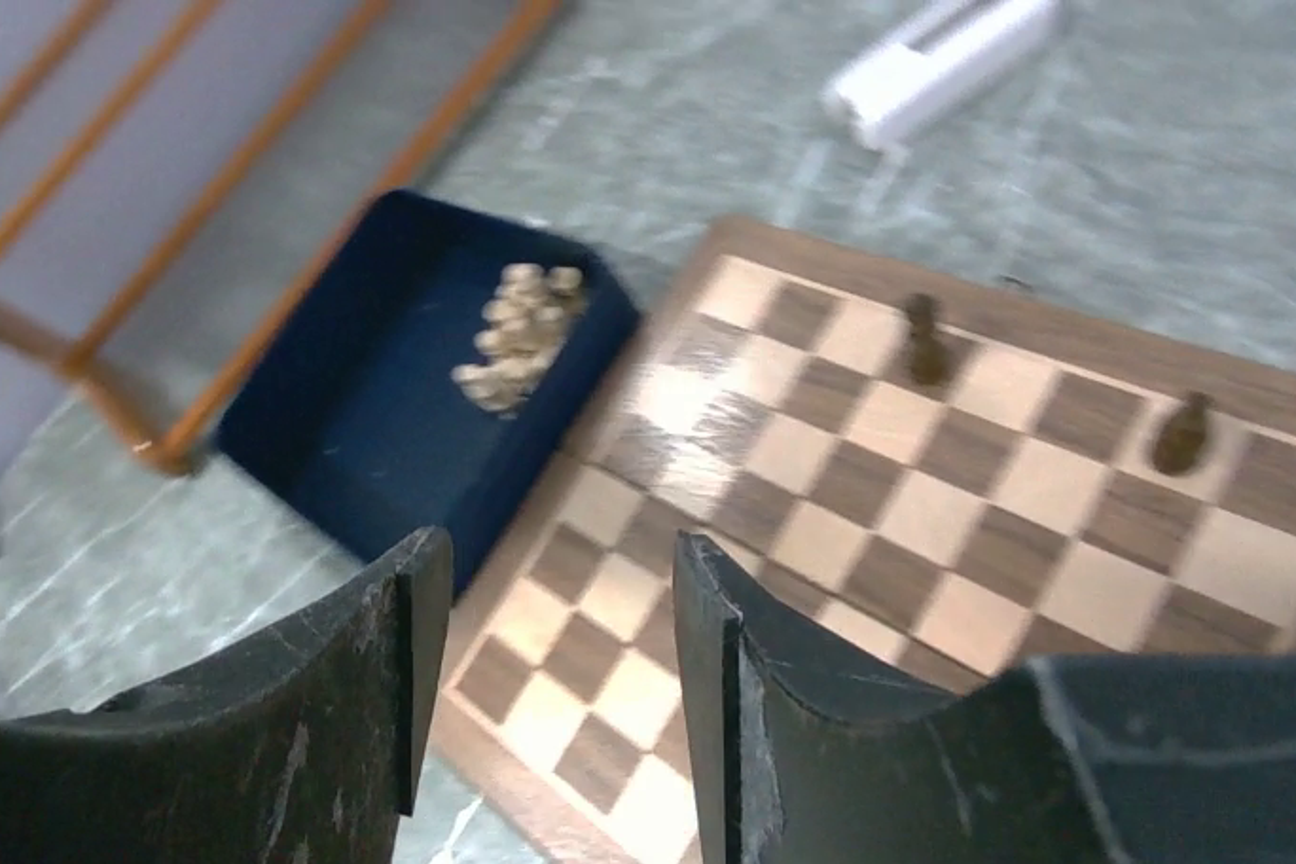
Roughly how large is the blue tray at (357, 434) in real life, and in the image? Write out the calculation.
Physical size ~ 20.3 cm
Opposite edges: (325, 531), (524, 226)
Apparent size = sqrt((524 - 325)**2 + (531 - 226)**2) = 364 px
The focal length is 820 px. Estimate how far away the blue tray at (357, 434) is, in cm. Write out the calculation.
Depth = focal length * physical size / apparent size = 820 * 20.3 / 364 = 45.7 cm
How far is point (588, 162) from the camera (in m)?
0.504
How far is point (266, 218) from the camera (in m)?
0.614
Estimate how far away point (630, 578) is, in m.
0.350
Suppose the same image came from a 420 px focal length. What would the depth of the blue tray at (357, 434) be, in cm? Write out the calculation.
Depth = focal length * physical size / apparent size = 420 * 20.3 / 364 = 23.4 cm
